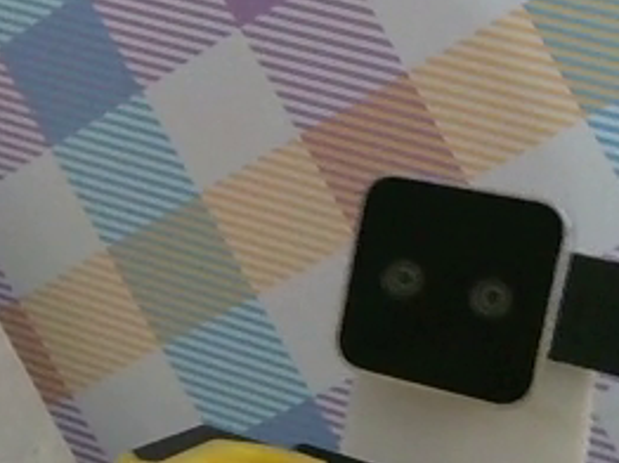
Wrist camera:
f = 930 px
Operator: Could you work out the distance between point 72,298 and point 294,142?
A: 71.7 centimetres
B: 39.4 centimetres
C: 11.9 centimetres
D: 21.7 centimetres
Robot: D: 21.7 centimetres
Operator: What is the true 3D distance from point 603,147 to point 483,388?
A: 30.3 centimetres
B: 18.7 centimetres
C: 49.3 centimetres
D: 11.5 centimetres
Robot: C: 49.3 centimetres
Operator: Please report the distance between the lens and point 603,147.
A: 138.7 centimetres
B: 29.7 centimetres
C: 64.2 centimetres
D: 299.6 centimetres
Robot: C: 64.2 centimetres
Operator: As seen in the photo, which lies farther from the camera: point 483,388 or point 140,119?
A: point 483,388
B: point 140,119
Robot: B: point 140,119
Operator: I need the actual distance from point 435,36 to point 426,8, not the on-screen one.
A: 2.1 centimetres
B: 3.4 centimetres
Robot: A: 2.1 centimetres
